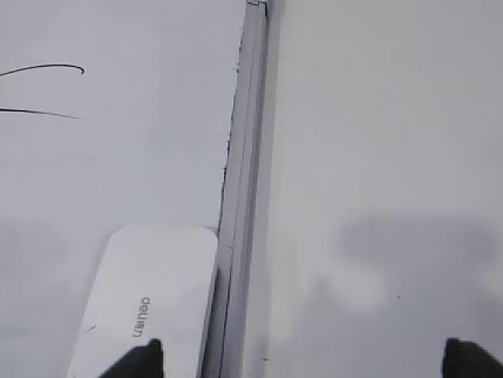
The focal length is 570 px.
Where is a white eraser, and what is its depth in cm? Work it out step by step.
Location: (154, 282)
Opposite edges: (81, 327), (203, 347)
Span in the image = sqrt((203 - 81)^2 + (347 - 327)^2) = 124 px
Real span: about 6.3 cm
Distance from the camera = focal length * real span / span in the image = 570 * 6.3 / 124 = 29.0 cm
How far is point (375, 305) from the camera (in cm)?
35.1
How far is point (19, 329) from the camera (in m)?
0.324
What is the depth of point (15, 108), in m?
0.421
